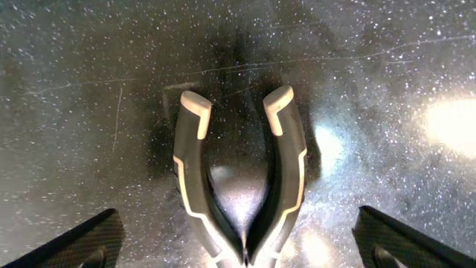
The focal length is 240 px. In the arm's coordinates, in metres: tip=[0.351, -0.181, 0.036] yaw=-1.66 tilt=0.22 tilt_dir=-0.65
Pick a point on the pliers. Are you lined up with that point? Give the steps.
Pliers: at (253, 253)
Going straight down, the gripper lands at: (230, 194)
Gap right in the image ~ 0.010 m
Gap up in the image ~ -0.025 m
Image right, in the arm's axes = (cos(yaw), sin(yaw)) = (cos(-1.66), sin(-1.66)) = (-0.089, -0.996)
Image up, in the arm's axes = (-sin(yaw), cos(yaw)) = (0.996, -0.089)
Move = gap right * image right + gap up * image up = 0.010 * (-0.089, -0.996) + (-0.025) * (0.996, -0.089) = (-0.026, -0.008) m
New position = tip + move = (0.351, -0.181) + (-0.026, -0.008) = (0.325, -0.189) m
Length of the move = sqrt((-0.026)**2 + (-0.008)**2) = 0.027 m
Lined up (within 0.02 m)? 0.027 >= 0.02, so no
